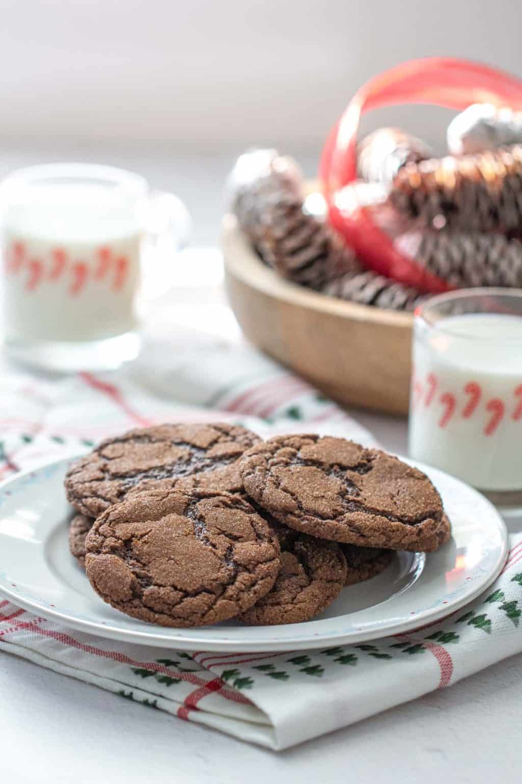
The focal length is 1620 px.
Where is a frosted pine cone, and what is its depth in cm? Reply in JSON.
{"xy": [287, 222], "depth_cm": 86.8}
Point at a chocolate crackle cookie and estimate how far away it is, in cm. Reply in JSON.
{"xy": [344, 492], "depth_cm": 66.0}
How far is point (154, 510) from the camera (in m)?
0.650
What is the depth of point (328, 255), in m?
0.878
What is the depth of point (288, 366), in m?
0.907
